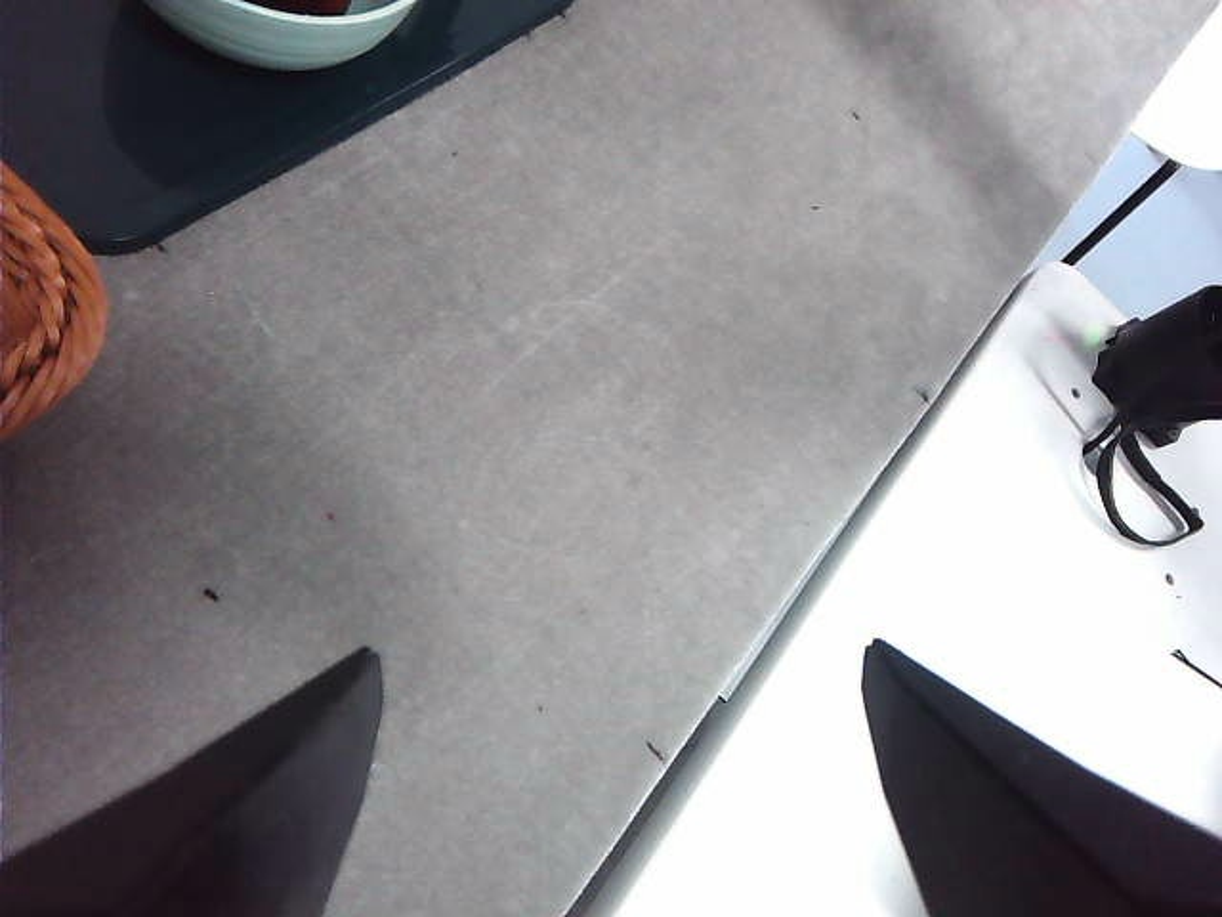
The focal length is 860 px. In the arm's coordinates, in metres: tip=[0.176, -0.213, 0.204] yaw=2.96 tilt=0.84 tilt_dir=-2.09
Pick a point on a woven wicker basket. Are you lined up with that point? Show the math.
Woven wicker basket: pixel (52, 295)
Spot straight below the gripper: (435, 770)
Gap right in the picture ~ -0.117 m
Gap up in the picture ~ 0.107 m
Picture right, in the arm's axes = (cos(yaw), sin(yaw)) = (cos(2.96), sin(2.96)) = (-0.984, 0.181)
Picture up, in the arm's axes = (-sin(yaw), cos(yaw)) = (-0.181, -0.984)
Move = gap right * picture right + gap up * picture up = -0.117 * (-0.984, 0.181) + 0.107 * (-0.181, -0.984) = (0.096, -0.126) m
Goal = tip + move = (0.176, -0.213) + (0.096, -0.126) = (0.272, -0.339) m
Distance to move = sqrt(0.096**2 + (-0.126)**2) = 0.158 m
Lined up (within 0.02 m)? 0.158 >= 0.02, so no
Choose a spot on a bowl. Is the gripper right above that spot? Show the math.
Bowl: pixel (249, 33)
Spot straight below the gripper: (435, 770)
Gap right in the picture ~ -0.090 m
Gap up in the picture ~ 0.231 m
Picture right, in the arm's axes = (cos(yaw), sin(yaw)) = (cos(2.96), sin(2.96)) = (-0.984, 0.181)
Picture up, in the arm's axes = (-sin(yaw), cos(yaw)) = (-0.181, -0.984)
Move = gap right * picture right + gap up * picture up = -0.090 * (-0.984, 0.181) + 0.231 * (-0.181, -0.984) = (0.047, -0.244) m
Goal = tip + move = (0.176, -0.213) + (0.047, -0.244) = (0.223, -0.457) m
Distance to move = sqrt(0.047**2 + (-0.244)**2) = 0.248 m
Lined up (within 0.02 m)? 0.248 >= 0.02, so no
